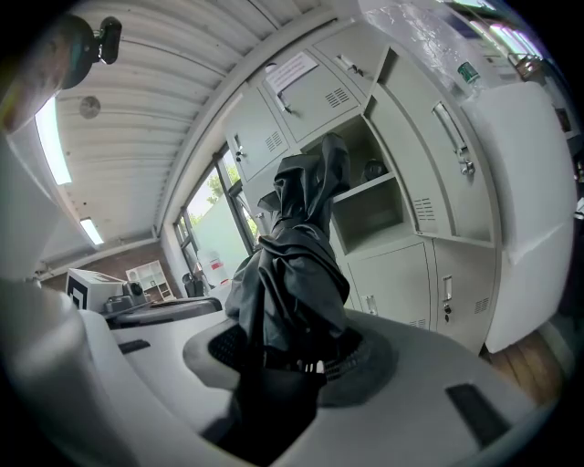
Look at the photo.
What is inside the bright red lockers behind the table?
The lockers aren't red; they are a pale grey, and most of their doors are closed.

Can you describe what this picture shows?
A fisheye view of a room shows a bunched-up piece of black material on a pale surface, with lockers, windows and a ribbed white ceiling behind it.

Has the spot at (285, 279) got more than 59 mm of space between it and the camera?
Yes

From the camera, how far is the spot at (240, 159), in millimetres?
563

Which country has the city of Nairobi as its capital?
Nairobi is the capital of Kenya.

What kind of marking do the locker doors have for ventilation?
They have small groups of short parallel slots.

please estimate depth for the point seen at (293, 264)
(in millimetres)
82

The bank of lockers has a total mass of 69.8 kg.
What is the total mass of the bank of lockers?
69.8 kg

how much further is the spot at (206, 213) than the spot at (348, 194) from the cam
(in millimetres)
1661

